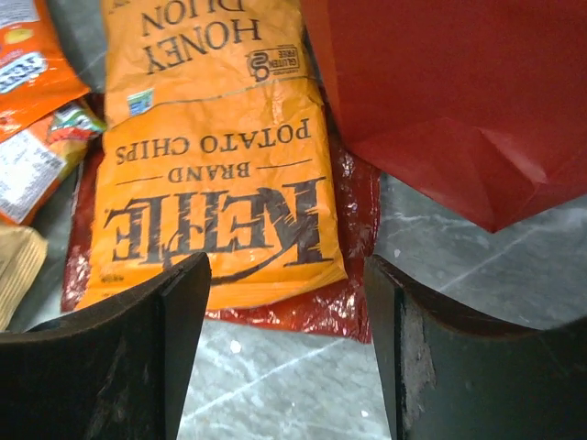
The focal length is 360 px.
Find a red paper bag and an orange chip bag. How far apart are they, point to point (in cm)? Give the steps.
Red paper bag: pixel (459, 96), depth ≈ 14.2 cm
Orange chip bag: pixel (223, 176), depth ≈ 23.2 cm
Offset across the image ≈ 11.5 cm
Depth offset = 23.2 − 14.2 = 9.0 cm
Distance = √(offset across the image² + depth offset²) = √(11.5² + 9.0²) = 14.6 cm
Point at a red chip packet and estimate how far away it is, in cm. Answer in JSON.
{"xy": [333, 311], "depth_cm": 23.0}
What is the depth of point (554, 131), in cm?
13.9
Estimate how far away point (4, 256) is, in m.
0.248
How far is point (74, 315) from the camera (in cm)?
8.5
